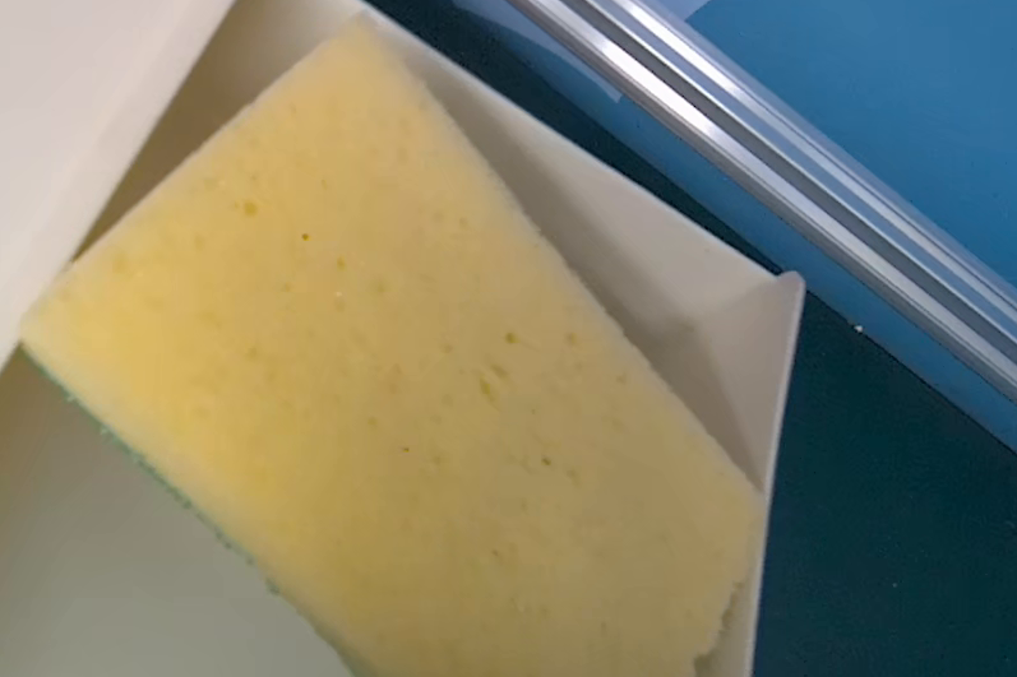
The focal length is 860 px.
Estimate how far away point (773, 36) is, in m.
0.432
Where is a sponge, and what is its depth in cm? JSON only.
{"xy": [329, 334], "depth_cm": 14.7}
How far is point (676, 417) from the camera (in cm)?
17.2
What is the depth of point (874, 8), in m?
0.400
